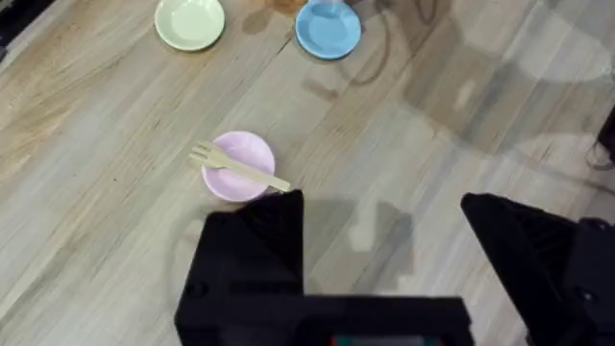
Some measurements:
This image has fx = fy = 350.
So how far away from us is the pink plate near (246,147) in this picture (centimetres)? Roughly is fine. 39cm
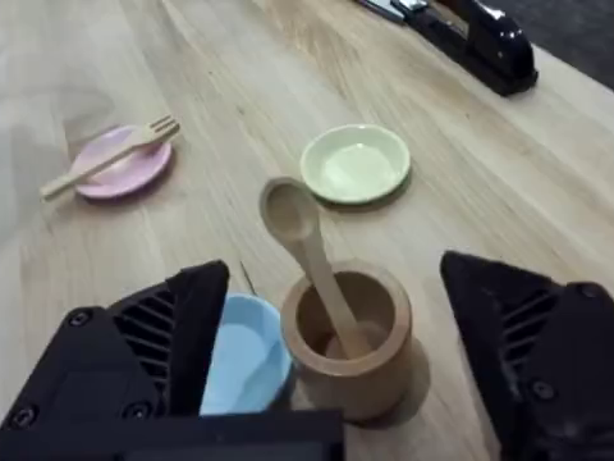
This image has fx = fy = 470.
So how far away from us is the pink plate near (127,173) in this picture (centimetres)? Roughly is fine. 37cm
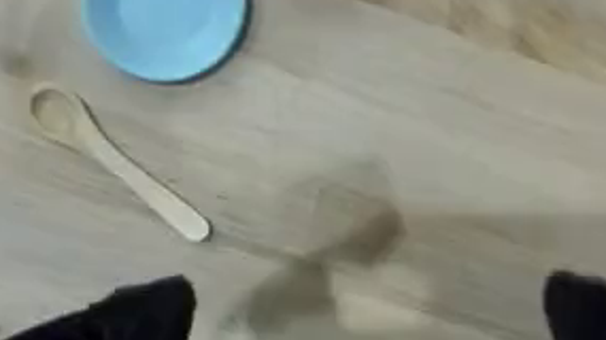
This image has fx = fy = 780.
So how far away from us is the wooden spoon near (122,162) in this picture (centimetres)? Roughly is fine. 39cm
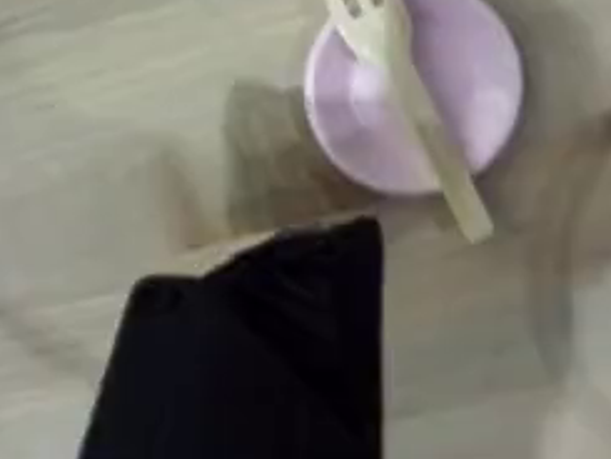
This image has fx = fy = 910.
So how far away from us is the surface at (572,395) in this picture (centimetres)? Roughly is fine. 37cm
